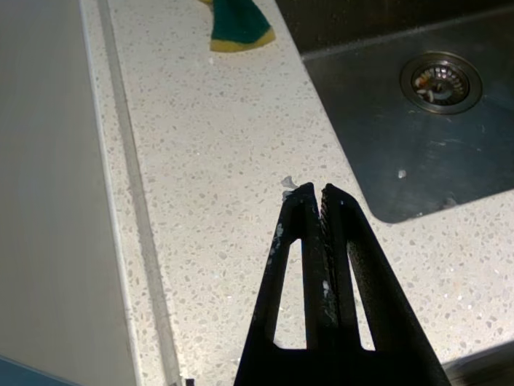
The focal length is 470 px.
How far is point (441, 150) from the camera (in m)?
0.628
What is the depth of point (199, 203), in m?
0.329
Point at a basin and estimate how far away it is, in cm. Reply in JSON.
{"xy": [501, 69], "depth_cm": 69.0}
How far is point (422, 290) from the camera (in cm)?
29.7
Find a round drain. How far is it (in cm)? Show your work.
Pixel: (440, 81)
Opposite edges: (400, 83), (480, 83)
Size in pixels = 480 - 400 = 80 px
True size ≈ 11.4 cm
Distance = focal length × true size / size in pixels = 470 × 11.4 / 80 = 67.0 cm
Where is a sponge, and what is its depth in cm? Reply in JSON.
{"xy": [243, 30], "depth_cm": 40.1}
